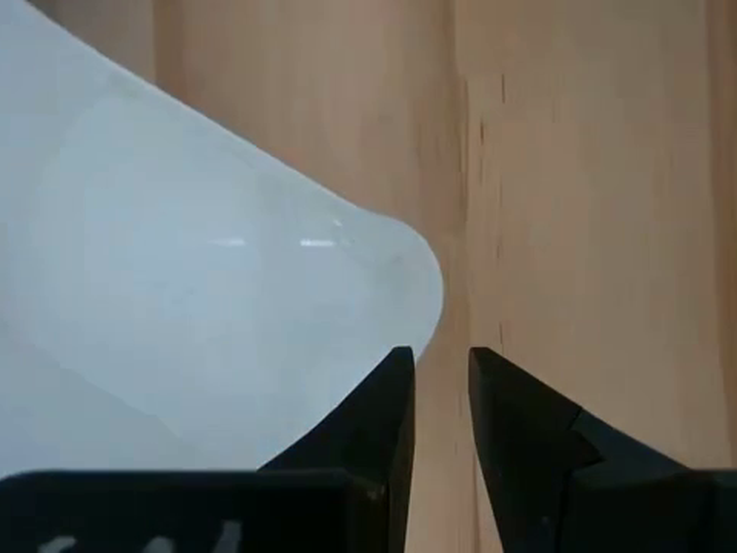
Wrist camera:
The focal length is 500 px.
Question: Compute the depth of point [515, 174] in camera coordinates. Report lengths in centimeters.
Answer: 22.0cm.

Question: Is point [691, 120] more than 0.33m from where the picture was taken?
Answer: No

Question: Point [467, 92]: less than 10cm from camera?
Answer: No

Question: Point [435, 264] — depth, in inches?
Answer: The camera is 8.8in from point [435, 264].

